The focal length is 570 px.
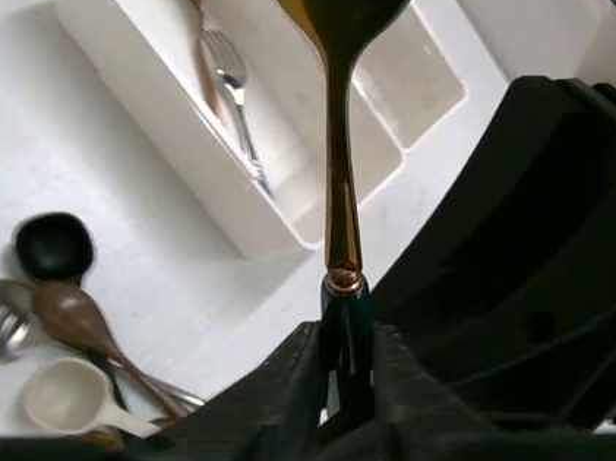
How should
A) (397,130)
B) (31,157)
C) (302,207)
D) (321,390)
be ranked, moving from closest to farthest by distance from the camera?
1. (321,390)
2. (31,157)
3. (302,207)
4. (397,130)

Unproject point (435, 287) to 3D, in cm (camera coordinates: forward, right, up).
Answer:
(15.7, 3.6, -1.6)

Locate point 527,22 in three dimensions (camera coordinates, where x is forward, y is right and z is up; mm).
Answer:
(744, 289, 273)

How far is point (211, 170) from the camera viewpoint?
0.433 m

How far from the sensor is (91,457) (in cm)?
3.6

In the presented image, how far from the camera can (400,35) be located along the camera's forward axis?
582 mm

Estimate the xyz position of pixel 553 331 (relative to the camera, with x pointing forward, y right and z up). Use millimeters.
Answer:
(137, 62, -25)

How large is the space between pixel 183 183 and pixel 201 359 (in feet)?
0.461

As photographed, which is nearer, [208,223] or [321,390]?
[321,390]

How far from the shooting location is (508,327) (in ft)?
0.462

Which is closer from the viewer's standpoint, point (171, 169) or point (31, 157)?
point (31, 157)

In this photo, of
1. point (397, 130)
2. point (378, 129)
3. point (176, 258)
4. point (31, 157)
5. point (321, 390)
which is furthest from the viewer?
point (397, 130)

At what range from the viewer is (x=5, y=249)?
39.0cm

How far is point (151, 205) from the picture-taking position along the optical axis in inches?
17.87

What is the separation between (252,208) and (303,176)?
0.397 feet

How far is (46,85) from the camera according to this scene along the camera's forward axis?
1.437 feet

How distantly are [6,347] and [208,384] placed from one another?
13.9 cm

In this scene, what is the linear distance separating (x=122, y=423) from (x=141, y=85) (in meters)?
0.235

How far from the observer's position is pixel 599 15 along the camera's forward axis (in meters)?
0.687

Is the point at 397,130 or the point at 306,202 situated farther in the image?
the point at 397,130

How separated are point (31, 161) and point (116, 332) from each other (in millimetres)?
131

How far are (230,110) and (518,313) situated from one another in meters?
0.410

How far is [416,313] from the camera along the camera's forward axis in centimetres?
16.1
